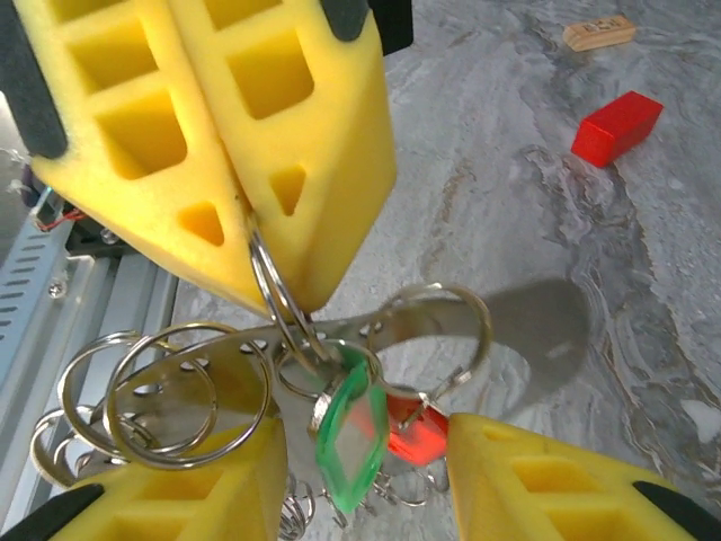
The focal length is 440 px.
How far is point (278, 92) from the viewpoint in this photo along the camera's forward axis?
0.06 metres

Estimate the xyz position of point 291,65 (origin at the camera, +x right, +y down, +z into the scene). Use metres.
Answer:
(-0.010, -0.028, 0.061)

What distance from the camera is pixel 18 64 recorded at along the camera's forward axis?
60mm

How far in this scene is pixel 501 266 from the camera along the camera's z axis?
0.29 m

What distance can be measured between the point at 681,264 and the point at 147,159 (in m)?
0.32

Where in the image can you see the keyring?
(274, 295)

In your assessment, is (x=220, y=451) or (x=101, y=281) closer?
(x=220, y=451)

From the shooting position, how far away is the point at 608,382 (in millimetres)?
238

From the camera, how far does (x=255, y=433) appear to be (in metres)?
0.08

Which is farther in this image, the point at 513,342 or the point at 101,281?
the point at 101,281

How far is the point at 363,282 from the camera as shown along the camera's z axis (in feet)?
0.95

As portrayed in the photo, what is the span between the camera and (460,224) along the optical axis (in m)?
0.31

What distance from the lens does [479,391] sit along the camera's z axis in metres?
0.24

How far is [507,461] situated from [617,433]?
0.636ft

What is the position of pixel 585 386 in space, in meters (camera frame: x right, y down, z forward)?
(0.122, 0.063, 0.239)

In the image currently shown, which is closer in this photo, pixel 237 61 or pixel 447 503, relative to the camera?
pixel 237 61

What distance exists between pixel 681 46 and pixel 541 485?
20.62 inches

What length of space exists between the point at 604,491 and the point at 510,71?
440 mm
